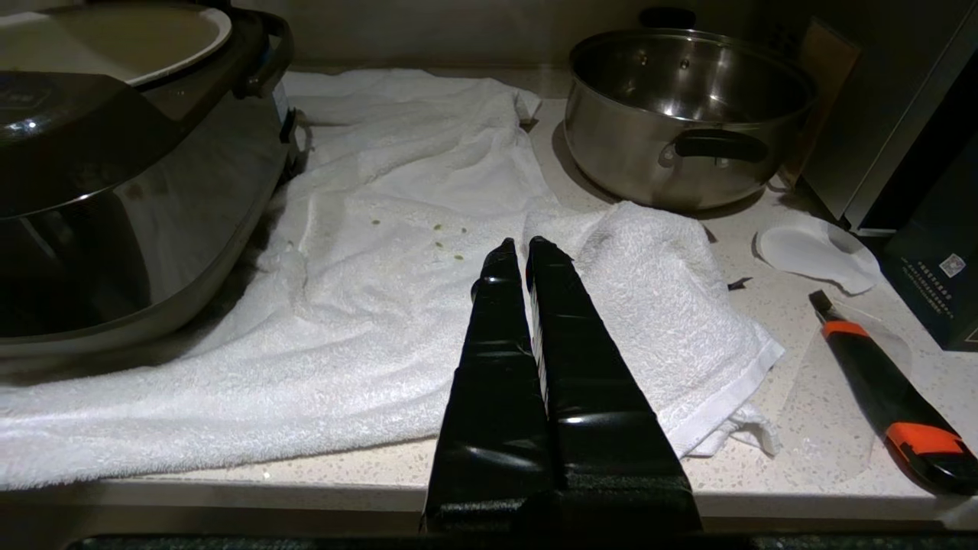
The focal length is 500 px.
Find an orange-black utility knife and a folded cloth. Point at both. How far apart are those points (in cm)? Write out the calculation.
Orange-black utility knife: at (891, 397), depth ≈ 35.5 cm
Folded cloth: at (671, 305), depth ≈ 34.7 cm
Offset across the image ≈ 17.2 cm
Depth offset = 35.5 − 34.7 = 0.8 cm
Total distance = √(offset across the image² + depth offset²) = √(17.2² + 0.8²) = 17.2 cm
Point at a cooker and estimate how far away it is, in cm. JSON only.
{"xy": [114, 198], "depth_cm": 27.3}
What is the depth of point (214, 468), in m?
0.311
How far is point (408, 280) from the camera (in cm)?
42.1
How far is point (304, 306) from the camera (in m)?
0.391
